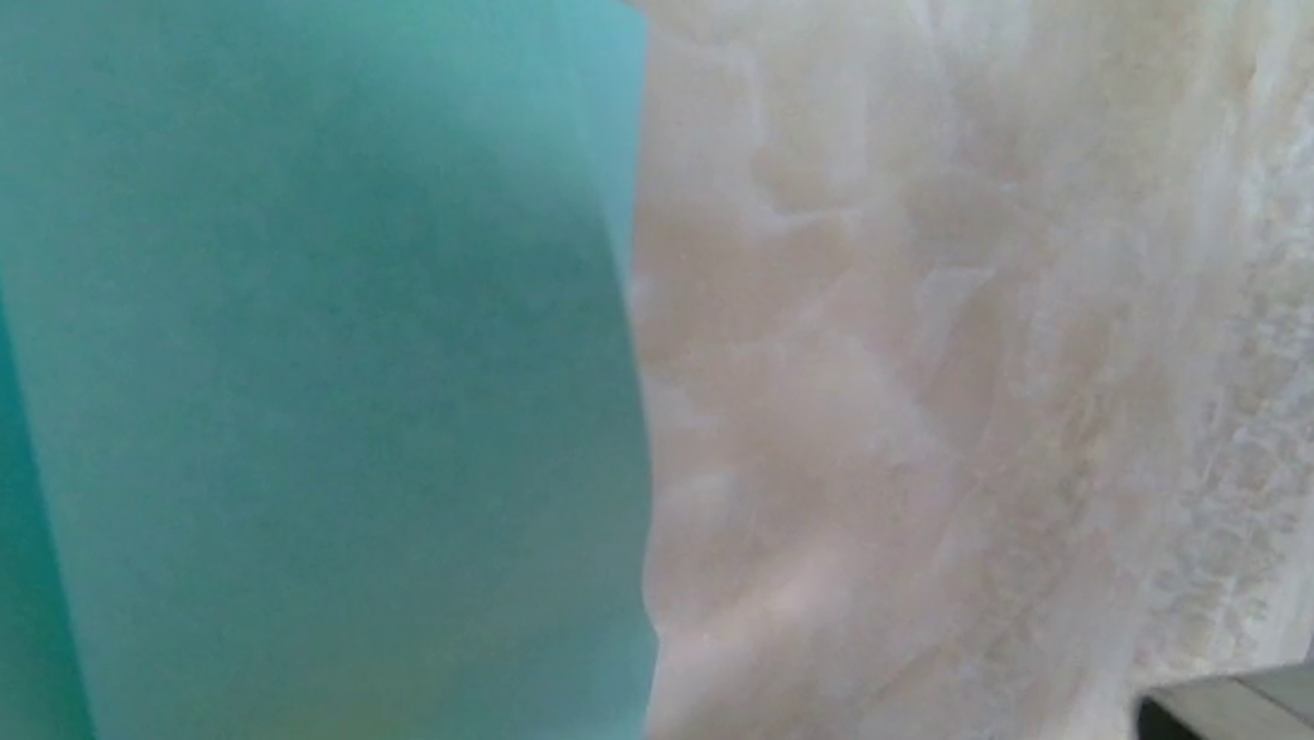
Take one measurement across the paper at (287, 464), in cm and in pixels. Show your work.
Physical span ≈ 5.2 cm
Edges: (49, 514), (635, 393)
Span in the image = √((635 − 49)² + (514 − 393)²) = 598 px
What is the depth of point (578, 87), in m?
0.081
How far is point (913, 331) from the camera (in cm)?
13.1
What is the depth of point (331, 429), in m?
0.074
